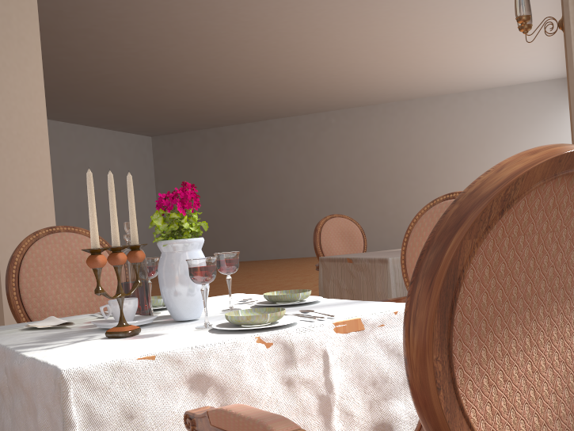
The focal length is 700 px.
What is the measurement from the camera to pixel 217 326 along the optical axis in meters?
1.33

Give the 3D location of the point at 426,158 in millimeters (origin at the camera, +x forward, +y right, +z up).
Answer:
(18611, 3677, 1512)

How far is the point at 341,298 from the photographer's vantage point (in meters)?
3.87

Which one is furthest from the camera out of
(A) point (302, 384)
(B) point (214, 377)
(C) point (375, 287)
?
(C) point (375, 287)

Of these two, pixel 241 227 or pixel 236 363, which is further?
pixel 241 227

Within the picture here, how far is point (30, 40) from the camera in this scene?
571cm

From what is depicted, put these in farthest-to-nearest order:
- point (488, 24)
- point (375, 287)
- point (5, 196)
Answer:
point (488, 24)
point (5, 196)
point (375, 287)

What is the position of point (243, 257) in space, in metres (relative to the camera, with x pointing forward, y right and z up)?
(20.58, -1.28, -1.25)

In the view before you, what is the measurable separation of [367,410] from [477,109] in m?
17.7

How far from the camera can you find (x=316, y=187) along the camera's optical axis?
19733mm

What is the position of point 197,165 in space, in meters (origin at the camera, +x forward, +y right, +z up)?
(21.09, -2.68, 1.48)

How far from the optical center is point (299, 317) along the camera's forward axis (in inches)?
54.5

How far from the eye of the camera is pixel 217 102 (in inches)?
666

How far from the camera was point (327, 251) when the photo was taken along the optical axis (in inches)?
183

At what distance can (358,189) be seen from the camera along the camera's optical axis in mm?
19295

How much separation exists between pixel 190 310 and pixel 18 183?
4.40 metres

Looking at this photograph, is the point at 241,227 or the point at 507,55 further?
the point at 241,227

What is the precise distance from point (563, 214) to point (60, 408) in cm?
77

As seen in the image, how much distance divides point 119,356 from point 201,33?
10.5m

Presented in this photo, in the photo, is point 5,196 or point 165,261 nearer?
point 165,261

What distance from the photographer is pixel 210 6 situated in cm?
980

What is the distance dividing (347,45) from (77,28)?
4706 mm

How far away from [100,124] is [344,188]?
6.81 m
